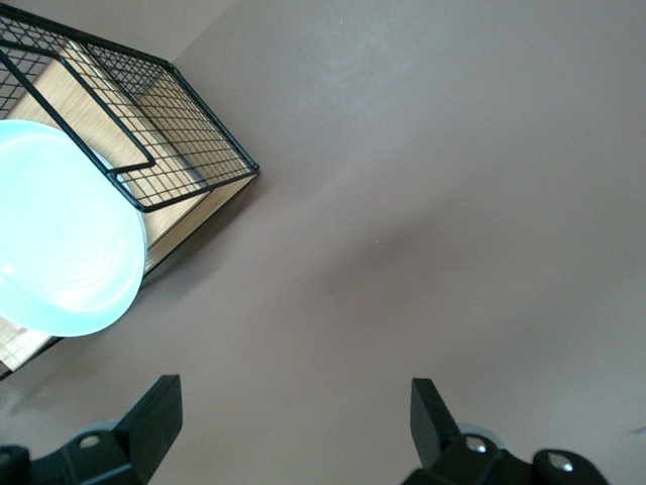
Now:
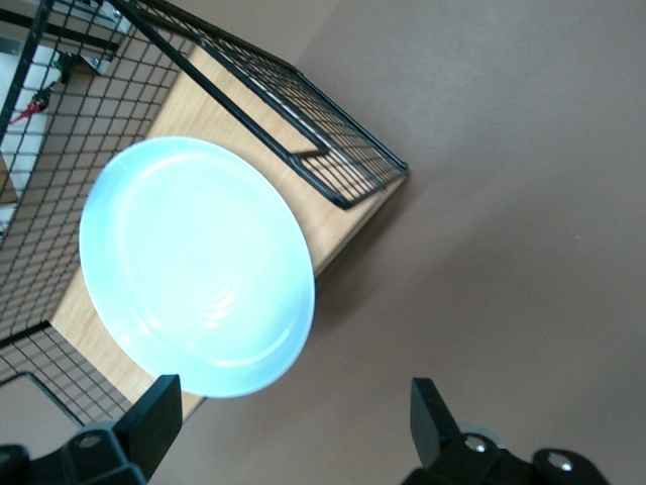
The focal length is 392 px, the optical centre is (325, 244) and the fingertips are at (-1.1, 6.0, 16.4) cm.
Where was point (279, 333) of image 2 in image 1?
[119, 289]
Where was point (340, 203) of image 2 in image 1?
[141, 208]
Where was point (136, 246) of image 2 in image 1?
out of view
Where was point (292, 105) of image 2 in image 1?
[142, 115]
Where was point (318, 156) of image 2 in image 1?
[143, 168]
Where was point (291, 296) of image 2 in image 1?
[128, 263]
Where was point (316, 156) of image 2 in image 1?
[140, 168]
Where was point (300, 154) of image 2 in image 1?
[121, 168]
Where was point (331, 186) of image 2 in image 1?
[139, 194]
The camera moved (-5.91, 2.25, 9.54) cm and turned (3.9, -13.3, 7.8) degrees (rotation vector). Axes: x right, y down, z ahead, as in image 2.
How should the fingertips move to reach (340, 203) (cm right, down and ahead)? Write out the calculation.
Match in image 1: (141, 208)
Lens distortion: small
Corrected for the turn = (141, 208) rotated by (-3.9, 13.3, -7.8) degrees = (242, 254)
Shift in x = 242 - 340 = -98 px
Pixels from centre = 242 - 325 = -83 px
Depth = (focal length × move right - pixels from centre × move ahead) / shift = (392 × (-5.91) - (-83) × 9.54) / (-98) = (-2316.72 - (-791.82)) / (-98) = -1524.9 / (-98) = 15.6 cm
Right of the camera = (x - centre x) × depth / focal length = (340 - 325) × 15.6 / 392 = 0.6 cm
Down from the camera = (y - centre y) × depth / focal length = (203 - 244) × 15.6 / 392 = -1.6 cm
From the fingertips = (right, down, depth) - fingertips = (0.6, -1.6, 15.6) - (-1.1, 6.0, 16.4) = (1.7, -7.6, -0.8) cm
Between the fingers? no
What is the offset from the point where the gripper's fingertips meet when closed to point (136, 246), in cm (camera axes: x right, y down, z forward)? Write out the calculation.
Match in image 1: out of view, so can't triangulate
Estimated depth ≈ 28.7 cm
Right of the camera = (x - centre x) × depth / focal length = (136 - 325) × 28.7 / 392 = -13.8 cm
Down from the camera = (y - centre y) × depth / focal length = (246 - 244) × 28.7 / 392 = 0.1 cm
From the fingertips = (right, down, depth) - fingertips = (-13.8, 0.1, 28.7) - (-1.1, 6.0, 16.4) = (-12.7, -5.9, 12.3) cm
Between the fingers? no
